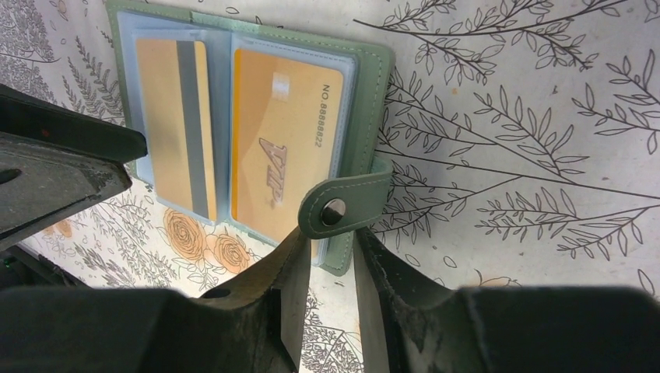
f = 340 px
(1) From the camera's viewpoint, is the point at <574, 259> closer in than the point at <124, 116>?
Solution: Yes
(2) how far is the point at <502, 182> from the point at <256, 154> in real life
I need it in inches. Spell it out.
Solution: Four inches
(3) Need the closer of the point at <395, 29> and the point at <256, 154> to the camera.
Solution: The point at <395, 29>
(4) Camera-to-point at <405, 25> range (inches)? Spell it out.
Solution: Five inches
